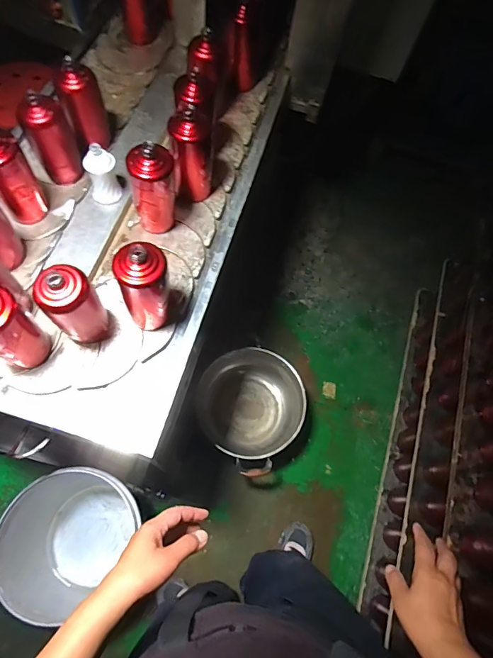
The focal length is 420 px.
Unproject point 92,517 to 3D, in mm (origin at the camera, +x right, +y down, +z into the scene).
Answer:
(-458, 561, 1236)

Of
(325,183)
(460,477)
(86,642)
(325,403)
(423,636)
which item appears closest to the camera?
(86,642)

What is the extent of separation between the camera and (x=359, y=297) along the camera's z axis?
5.350ft

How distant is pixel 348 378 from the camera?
1496 mm

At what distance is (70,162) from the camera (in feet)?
2.803

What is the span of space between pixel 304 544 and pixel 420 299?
0.949 meters

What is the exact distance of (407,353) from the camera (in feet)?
4.830

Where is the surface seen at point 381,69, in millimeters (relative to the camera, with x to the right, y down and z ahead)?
(462, -886, 1424)

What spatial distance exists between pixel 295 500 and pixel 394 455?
1.134 ft

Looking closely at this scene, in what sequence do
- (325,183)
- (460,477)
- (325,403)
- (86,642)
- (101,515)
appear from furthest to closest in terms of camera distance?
(325,183) → (325,403) → (101,515) → (460,477) → (86,642)

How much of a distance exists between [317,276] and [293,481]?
802 millimetres

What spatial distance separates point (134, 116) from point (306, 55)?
1.533 feet

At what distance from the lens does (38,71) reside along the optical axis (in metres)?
1.449

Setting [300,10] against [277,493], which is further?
[277,493]

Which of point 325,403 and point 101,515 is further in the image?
point 325,403

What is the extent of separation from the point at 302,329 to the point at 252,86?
84.0cm

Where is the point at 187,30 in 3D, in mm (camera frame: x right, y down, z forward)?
(-153, -773, 1077)

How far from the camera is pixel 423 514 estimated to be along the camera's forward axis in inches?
39.89

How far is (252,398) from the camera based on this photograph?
1.375 meters

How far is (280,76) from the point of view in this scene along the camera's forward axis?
108.3 centimetres

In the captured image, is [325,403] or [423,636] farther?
[325,403]

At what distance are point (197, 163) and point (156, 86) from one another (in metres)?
0.353

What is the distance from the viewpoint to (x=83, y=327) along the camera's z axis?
28.86 inches
